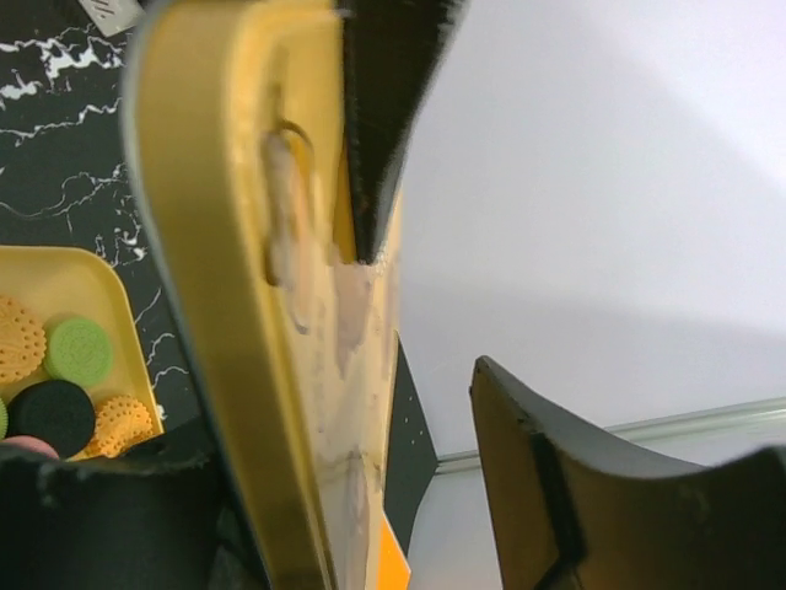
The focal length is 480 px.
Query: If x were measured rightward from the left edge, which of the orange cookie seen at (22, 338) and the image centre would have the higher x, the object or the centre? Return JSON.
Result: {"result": "the centre"}
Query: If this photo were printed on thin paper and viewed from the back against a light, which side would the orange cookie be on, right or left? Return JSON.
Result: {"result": "right"}
